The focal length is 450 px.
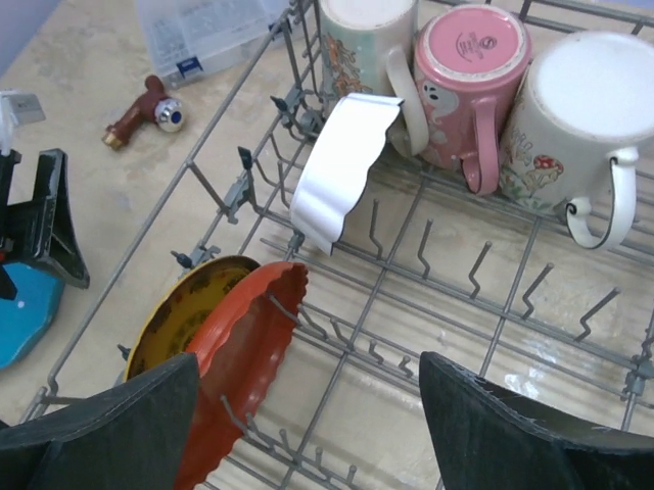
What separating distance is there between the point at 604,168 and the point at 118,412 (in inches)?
13.74

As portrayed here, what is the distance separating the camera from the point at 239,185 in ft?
1.323

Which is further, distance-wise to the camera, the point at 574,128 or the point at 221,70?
the point at 221,70

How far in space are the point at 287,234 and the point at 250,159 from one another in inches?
4.50

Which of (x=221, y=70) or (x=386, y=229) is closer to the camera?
(x=386, y=229)

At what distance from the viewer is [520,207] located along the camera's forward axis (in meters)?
0.407

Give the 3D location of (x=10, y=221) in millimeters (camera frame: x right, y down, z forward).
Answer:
(-252, -19, 342)

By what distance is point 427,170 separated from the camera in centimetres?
46.5

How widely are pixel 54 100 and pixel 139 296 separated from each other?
0.318 m

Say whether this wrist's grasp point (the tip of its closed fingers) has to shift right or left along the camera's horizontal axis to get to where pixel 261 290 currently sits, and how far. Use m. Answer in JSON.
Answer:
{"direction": "left", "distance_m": 0.032}

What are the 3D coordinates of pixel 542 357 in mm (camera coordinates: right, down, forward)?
(189, 100, 394)

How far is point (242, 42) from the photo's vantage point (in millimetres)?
529

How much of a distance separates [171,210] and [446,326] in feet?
1.052

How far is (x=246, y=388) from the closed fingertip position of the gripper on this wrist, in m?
0.239

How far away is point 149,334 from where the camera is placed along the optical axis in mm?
273

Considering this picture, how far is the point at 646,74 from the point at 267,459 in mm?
427

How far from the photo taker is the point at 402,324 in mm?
423

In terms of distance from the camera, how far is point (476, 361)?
1.327ft

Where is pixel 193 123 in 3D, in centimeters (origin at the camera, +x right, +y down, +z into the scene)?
(-16.3, -14.9, 53.7)

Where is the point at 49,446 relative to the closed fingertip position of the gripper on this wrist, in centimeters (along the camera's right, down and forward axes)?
(-3.3, -0.8, -8.3)

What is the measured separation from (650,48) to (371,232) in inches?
9.38

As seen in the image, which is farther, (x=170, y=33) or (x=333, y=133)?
(x=170, y=33)

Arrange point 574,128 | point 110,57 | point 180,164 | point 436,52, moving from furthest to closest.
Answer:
point 110,57, point 180,164, point 436,52, point 574,128

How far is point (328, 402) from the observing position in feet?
1.339

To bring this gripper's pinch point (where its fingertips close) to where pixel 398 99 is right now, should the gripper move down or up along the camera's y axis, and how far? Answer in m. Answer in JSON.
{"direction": "up", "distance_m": 0.152}

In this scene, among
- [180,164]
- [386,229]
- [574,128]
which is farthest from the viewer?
[180,164]

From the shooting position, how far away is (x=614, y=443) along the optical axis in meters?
0.064
